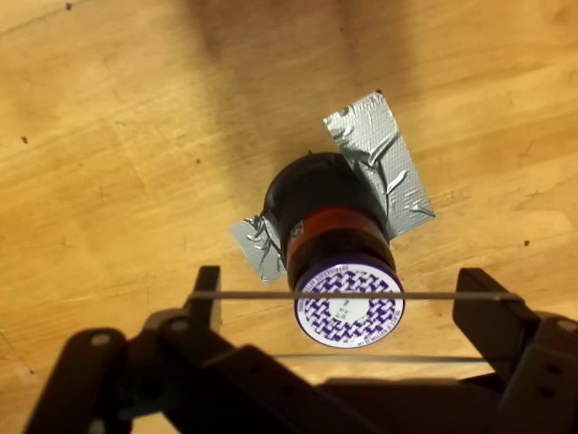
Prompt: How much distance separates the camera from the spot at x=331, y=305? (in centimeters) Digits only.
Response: 26.6

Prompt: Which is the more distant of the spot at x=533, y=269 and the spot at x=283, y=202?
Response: spot at x=533, y=269

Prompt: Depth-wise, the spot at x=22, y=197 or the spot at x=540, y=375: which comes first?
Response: spot at x=540, y=375

